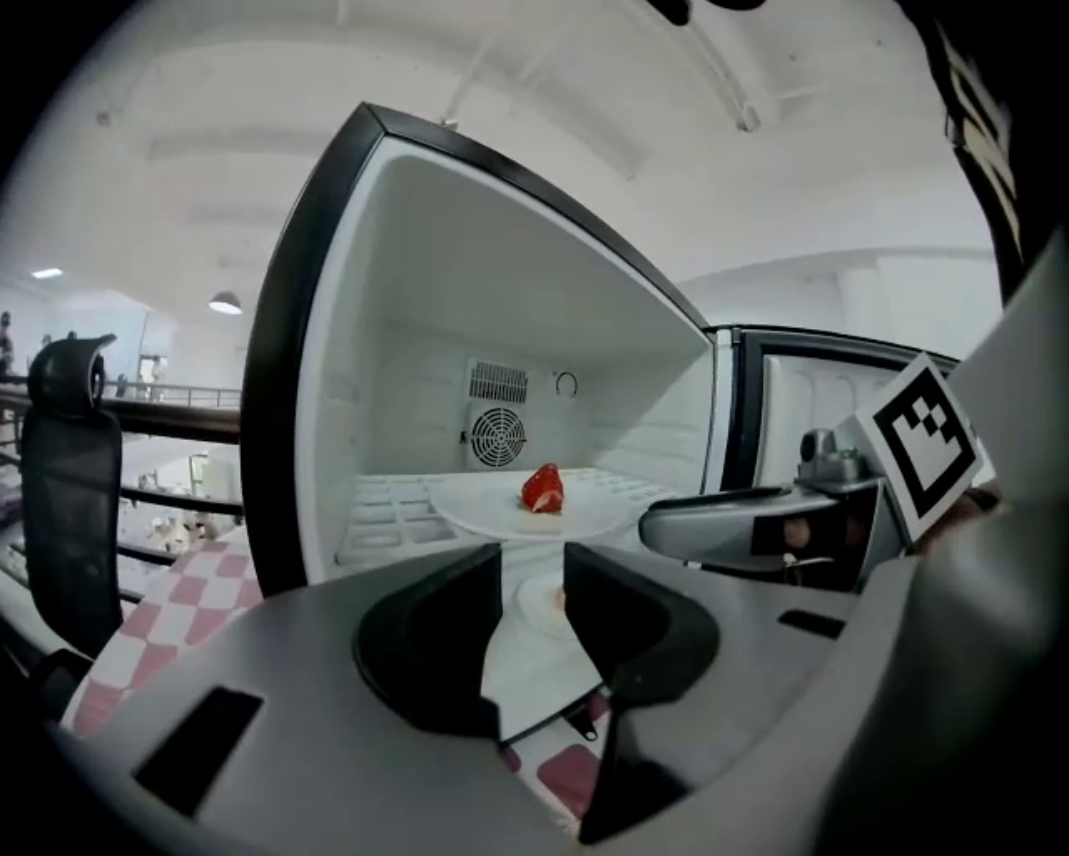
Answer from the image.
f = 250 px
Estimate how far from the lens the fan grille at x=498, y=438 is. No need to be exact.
Its depth is about 331 mm.
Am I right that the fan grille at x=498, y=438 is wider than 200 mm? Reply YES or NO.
NO.
